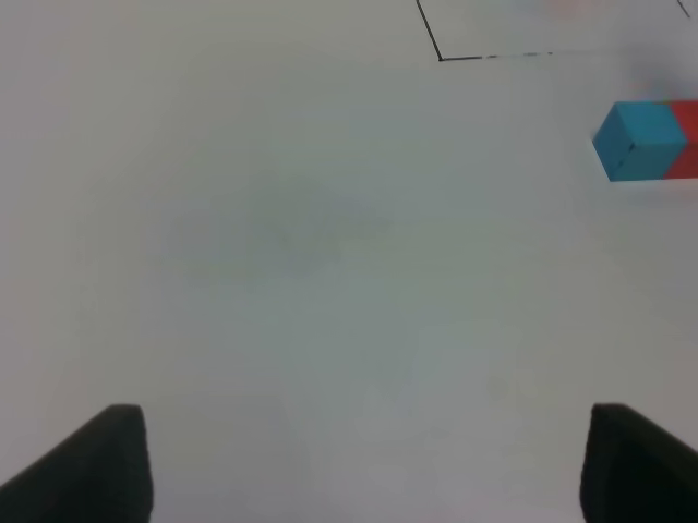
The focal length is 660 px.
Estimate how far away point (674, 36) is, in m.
0.520
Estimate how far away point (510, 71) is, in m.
0.484
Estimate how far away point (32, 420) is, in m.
0.311
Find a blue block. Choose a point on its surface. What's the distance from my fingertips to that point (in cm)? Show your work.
Where the fingertips would meet: at (373, 426), depth ≈ 12.4 cm
Blue block: at (640, 141), depth ≈ 40.0 cm
Ahead = object depth - fingertip depth = 40.0 - 12.4 = 27.6 cm
Right of the fingertips ≈ 16.8 cm
Down from the fingertips ≈ -10.5 cm
Straight-line distance = sqrt(ahead^2 + right^2 + down^2) = sqrt(27.6^2 + 16.8^2 + (-10.5)^2) = 34.0 cm
